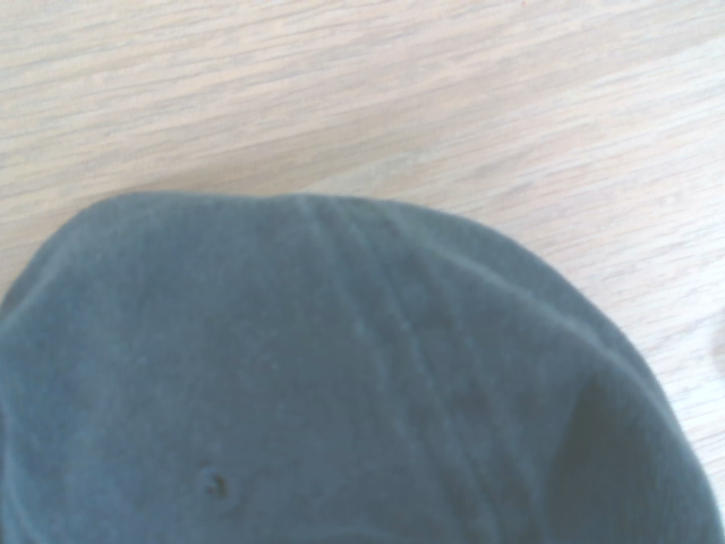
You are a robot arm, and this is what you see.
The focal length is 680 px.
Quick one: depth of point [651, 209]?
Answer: It's about 19.2cm away.
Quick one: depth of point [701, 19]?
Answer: It's about 18.8cm away.
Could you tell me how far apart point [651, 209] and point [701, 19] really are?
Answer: Somewhere around 5.2cm.
